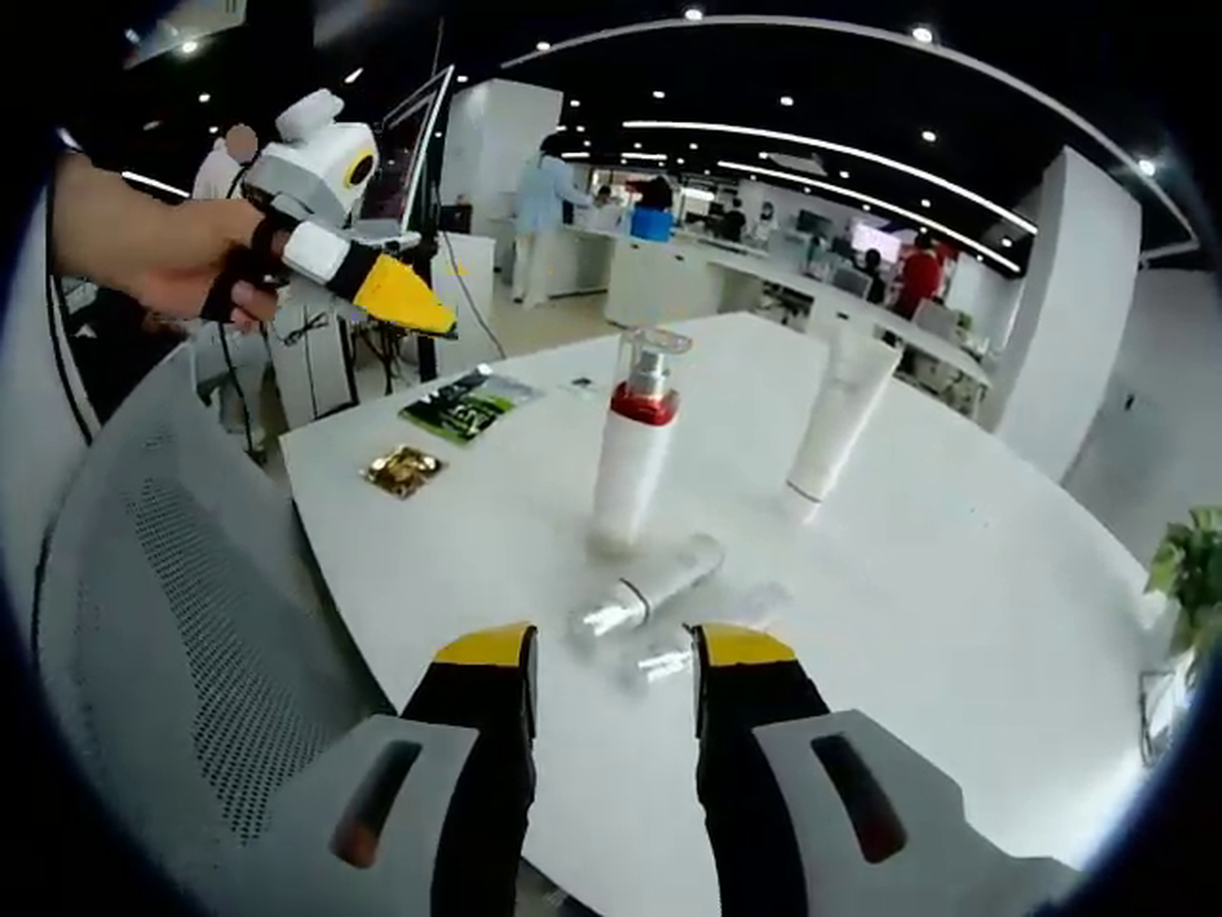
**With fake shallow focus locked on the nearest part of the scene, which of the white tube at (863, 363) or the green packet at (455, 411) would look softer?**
the green packet

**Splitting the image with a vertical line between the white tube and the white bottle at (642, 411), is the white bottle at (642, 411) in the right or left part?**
left

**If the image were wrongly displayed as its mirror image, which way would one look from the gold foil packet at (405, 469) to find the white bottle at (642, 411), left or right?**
left

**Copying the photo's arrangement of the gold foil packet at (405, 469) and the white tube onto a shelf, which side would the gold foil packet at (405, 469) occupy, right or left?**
left

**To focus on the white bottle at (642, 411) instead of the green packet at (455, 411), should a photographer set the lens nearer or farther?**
nearer

